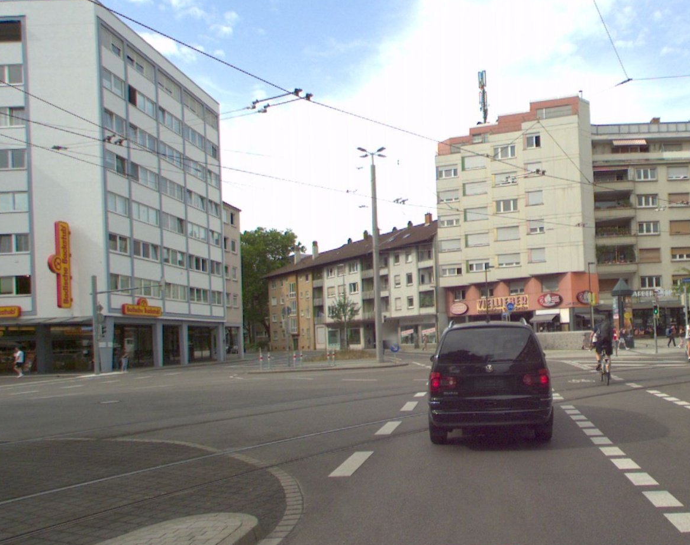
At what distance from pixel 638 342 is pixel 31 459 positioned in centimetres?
4884

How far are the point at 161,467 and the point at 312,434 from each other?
2.60 m

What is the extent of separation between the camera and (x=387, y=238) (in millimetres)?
81141

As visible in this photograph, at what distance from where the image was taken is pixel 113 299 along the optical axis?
44508mm

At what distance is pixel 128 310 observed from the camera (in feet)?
150

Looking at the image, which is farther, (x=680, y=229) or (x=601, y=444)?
(x=680, y=229)

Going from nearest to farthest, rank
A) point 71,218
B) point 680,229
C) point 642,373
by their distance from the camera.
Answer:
point 642,373 → point 71,218 → point 680,229

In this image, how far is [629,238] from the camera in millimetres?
52716

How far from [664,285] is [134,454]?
2193 inches

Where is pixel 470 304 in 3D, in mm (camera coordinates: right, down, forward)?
(14380, 3436, 63120)

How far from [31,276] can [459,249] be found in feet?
126

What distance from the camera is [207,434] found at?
34.7ft

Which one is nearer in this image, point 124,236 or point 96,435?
point 96,435

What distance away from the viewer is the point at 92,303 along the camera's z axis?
41635 millimetres

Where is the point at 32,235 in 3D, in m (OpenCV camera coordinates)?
(-19.65, -2.09, 45.14)

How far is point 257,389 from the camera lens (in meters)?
19.8

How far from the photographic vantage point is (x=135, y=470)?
7982mm

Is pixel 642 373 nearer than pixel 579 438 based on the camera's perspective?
No

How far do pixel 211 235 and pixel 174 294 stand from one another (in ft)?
30.9

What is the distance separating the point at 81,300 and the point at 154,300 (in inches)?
240

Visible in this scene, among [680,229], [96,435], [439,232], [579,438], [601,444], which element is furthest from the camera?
[439,232]

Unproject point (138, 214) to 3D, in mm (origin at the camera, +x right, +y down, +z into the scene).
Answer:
(-14308, -3986, 48618)

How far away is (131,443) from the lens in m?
10.1
